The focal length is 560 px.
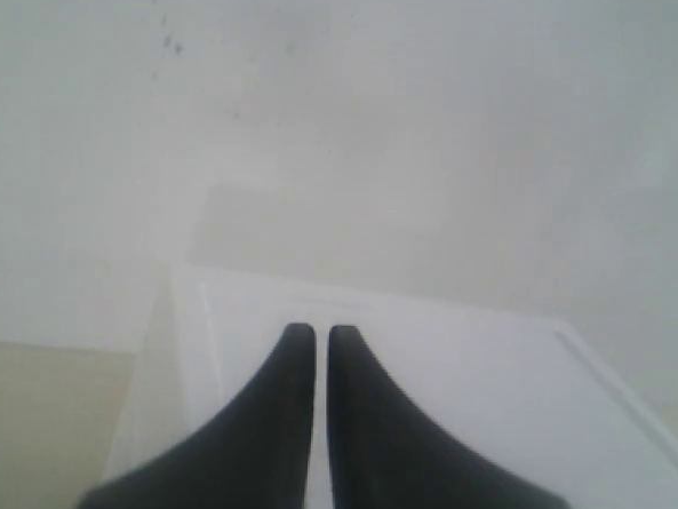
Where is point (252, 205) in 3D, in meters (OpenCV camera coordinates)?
(-0.084, -0.047, 0.539)

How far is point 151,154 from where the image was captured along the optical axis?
49.6cm

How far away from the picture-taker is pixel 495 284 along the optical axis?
0.651 m

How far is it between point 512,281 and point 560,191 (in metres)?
0.118

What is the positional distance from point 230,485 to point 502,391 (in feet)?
1.241

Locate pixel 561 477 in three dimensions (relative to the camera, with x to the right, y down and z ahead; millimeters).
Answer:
(136, 136, 354)

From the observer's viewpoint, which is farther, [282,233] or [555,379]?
[282,233]

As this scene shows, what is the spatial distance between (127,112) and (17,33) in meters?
0.095

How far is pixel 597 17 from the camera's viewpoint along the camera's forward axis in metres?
0.500

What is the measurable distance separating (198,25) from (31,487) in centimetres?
39.9

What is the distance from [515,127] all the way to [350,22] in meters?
0.193

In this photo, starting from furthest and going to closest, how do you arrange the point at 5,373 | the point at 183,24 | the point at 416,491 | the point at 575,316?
the point at 575,316, the point at 5,373, the point at 183,24, the point at 416,491

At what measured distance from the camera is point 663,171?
609mm

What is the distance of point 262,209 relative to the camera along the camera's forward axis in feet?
1.785

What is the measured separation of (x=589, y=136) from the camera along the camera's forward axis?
56.6 cm

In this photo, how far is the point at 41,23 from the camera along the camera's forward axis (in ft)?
1.383

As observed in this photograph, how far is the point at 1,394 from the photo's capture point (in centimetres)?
53.9

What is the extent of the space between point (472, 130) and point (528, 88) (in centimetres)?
6.2

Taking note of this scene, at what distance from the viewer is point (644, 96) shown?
555 millimetres

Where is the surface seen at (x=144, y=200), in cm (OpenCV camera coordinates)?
(-18.2, -5.0, 52.3)

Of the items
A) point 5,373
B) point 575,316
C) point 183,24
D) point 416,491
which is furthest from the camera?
point 575,316

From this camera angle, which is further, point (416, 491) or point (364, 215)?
point (364, 215)

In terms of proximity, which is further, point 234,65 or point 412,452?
point 234,65
